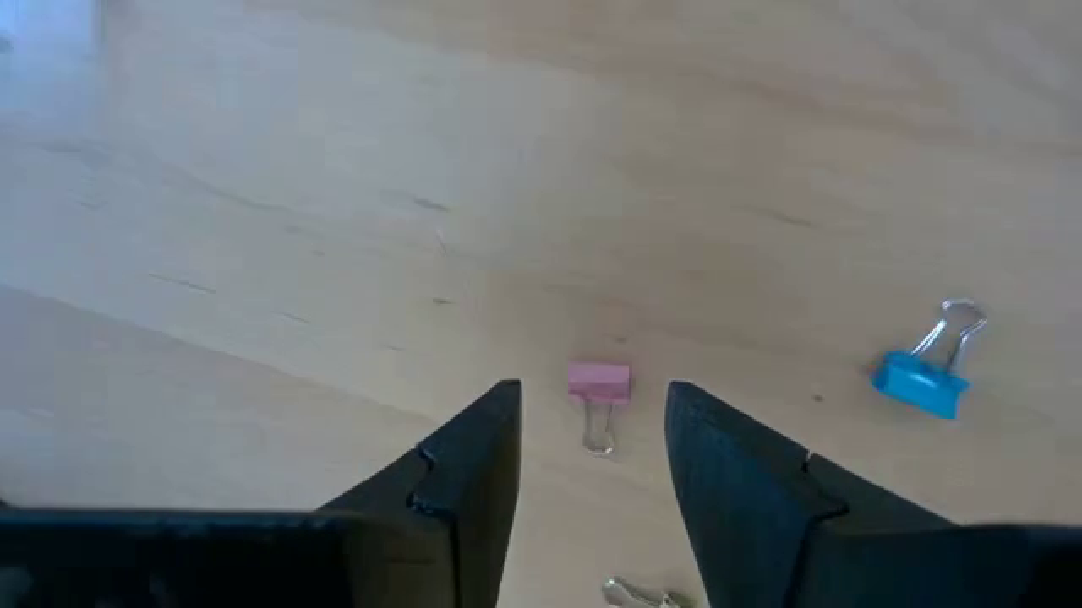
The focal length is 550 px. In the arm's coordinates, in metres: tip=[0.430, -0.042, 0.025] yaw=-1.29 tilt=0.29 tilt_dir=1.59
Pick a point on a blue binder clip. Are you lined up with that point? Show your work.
Blue binder clip: at (925, 385)
Spot straight below the gripper: (619, 353)
Offset right in the image ≈ 0.067 m
Offset up in the image ≈ -0.001 m
Image right, in the arm's axes = (cos(yaw), sin(yaw)) = (cos(-1.29), sin(-1.29)) = (0.277, -0.961)
Image up, in the arm's axes = (-sin(yaw), cos(yaw)) = (0.961, 0.277)
Move = offset right * image right + offset up * image up = 0.067 * (0.277, -0.961) + (-0.001) * (0.961, 0.277) = (0.018, -0.065) m
New position = tip + move = (0.430, -0.042) + (0.018, -0.065) = (0.448, -0.107) m
Length of the move = sqrt(0.018^2 + (-0.065)^2) = 0.067 m
Lined up (within 0.02 m)? 0.067 >= 0.02, so no
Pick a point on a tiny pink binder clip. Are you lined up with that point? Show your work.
Tiny pink binder clip: at (599, 380)
Spot straight below the gripper: (619, 353)
Offset right in the image ≈ -0.004 m
Offset up in the image ≈ -0.008 m
Image right, in the arm's axes = (cos(yaw), sin(yaw)) = (cos(-1.29), sin(-1.29)) = (0.277, -0.961)
Image up, in the arm's axes = (-sin(yaw), cos(yaw)) = (0.961, 0.277)
Move = offset right * image right + offset up * image up = -0.004 * (0.277, -0.961) + (-0.008) * (0.961, 0.277) = (-0.009, 0.002) m
New position = tip + move = (0.430, -0.042) + (-0.009, 0.002) = (0.421, -0.040) m
Length of the move = sqrt((-0.009)^2 + 0.002^2) = 0.009 m
Lined up (within 0.02 m)? 0.009 < 0.02, so yes
